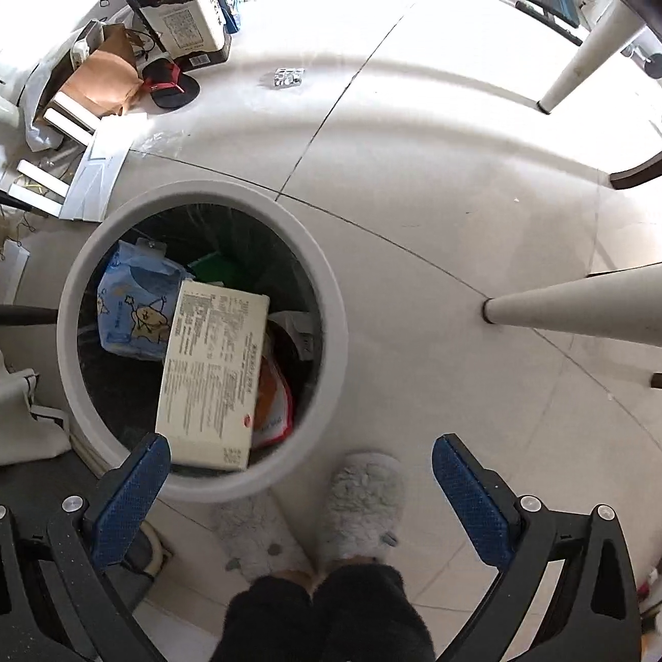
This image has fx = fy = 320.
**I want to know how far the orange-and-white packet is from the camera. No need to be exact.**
23 cm

